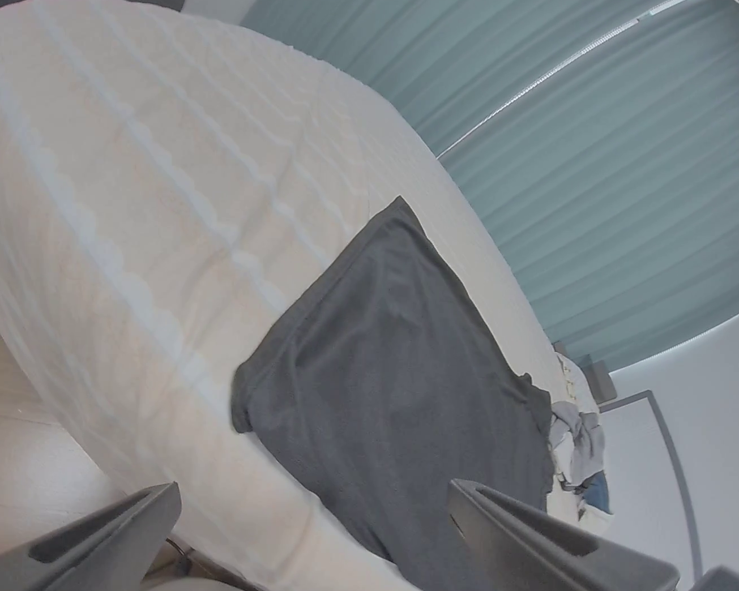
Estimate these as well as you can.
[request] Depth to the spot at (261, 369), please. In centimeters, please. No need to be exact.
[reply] 15 cm
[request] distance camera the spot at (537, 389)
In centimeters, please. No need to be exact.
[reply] 58 cm
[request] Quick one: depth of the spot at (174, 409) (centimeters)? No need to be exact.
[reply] 12 cm
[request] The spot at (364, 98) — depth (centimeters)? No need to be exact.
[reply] 84 cm
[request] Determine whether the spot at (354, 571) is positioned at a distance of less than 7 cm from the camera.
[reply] no
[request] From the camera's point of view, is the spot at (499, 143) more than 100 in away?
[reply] no
